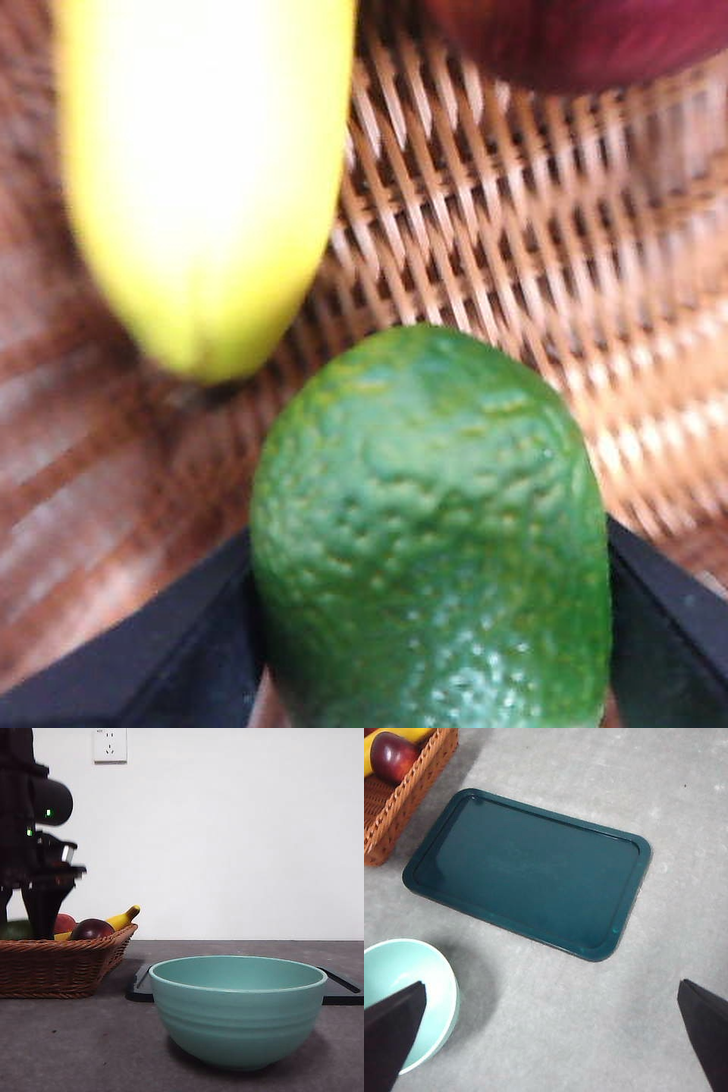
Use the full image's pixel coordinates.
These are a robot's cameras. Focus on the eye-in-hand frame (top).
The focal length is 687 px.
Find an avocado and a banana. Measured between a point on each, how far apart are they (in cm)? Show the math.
Avocado: pixel (434, 531), depth ≈ 8.0 cm
Banana: pixel (205, 167), depth ≈ 9.9 cm
Offset across the image ≈ 5.8 cm
Depth offset = 9.9 - 8.0 = 1.9 cm
Total distance = √(offset across the image² + depth offset²) = √(5.8² + 1.9²) = 6.1 cm
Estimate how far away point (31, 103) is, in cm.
13.1
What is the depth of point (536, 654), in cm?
8.2
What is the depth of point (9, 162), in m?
0.129
